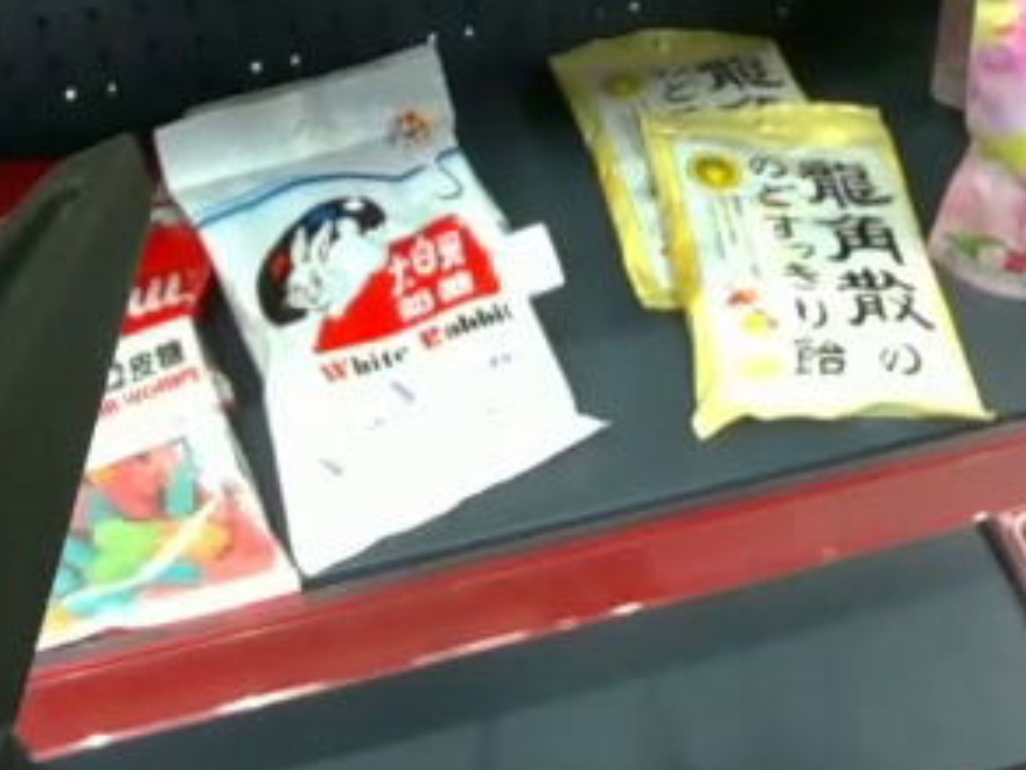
Does the white candy bag measure wider than 260 mm across?
=> no
